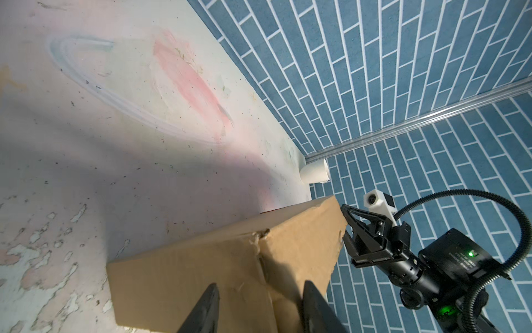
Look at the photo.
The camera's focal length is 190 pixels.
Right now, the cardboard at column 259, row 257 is 1.8 cm from the gripper tips.
